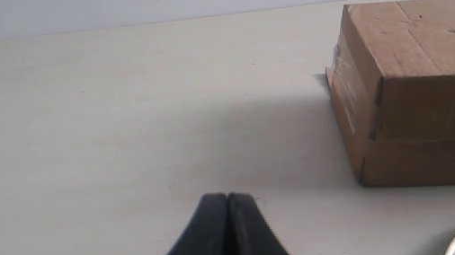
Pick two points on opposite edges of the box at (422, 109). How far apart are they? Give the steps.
Physical span ≈ 16.3 cm
Edge pixels: (419, 0), (425, 184)
Span in the image = √((425 - 419)² + (184 - 0)²) = 184 px
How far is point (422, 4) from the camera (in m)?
0.394
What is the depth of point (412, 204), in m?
0.347
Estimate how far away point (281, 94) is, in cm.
49.0
